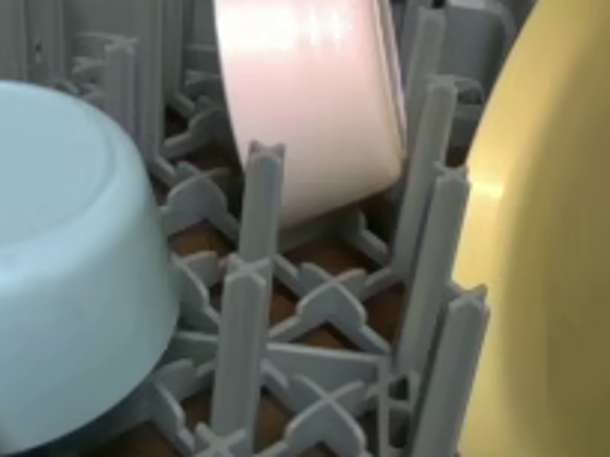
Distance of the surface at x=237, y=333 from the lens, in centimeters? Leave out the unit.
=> 24.2
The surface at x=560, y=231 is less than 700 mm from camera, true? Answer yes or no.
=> Yes.
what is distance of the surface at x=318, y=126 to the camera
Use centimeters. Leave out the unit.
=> 30.2
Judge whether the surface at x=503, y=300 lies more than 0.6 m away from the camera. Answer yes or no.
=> No.
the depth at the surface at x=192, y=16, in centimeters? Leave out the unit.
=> 46.0
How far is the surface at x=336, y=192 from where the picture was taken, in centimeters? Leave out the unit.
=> 32.2
